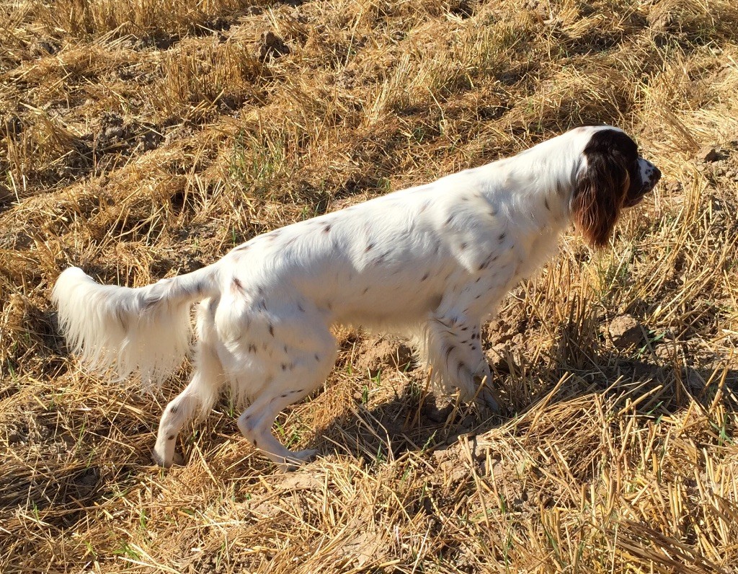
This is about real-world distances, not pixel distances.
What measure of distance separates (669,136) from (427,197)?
8.15ft

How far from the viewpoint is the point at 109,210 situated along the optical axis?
17.6 feet

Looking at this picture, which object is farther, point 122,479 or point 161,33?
point 161,33

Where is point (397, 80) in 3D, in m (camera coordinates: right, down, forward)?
(0.23, -1.67, 6.20)

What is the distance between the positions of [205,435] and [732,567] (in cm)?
265

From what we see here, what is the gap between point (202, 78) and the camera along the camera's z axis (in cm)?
642

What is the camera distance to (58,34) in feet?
23.6

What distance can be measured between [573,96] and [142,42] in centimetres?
394

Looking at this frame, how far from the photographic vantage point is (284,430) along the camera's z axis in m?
4.17

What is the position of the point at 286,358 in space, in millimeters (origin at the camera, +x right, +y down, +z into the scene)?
(-386, 335, 3582)

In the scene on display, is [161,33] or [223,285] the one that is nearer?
[223,285]

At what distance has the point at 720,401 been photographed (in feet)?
11.2

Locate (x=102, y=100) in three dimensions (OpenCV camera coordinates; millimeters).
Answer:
(-2219, -1552, 6387)

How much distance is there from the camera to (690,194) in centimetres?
468

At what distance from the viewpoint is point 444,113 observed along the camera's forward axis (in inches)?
236

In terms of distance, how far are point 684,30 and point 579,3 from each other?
3.07 feet

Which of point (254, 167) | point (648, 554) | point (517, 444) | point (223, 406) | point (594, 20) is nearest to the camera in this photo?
point (648, 554)

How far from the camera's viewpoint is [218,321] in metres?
3.54

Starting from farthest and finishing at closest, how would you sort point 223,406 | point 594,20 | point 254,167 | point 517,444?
point 594,20 > point 254,167 > point 223,406 > point 517,444

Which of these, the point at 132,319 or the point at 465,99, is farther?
the point at 465,99

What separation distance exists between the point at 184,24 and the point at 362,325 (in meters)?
4.62

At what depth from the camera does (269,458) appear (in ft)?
12.6

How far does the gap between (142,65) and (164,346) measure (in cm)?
398
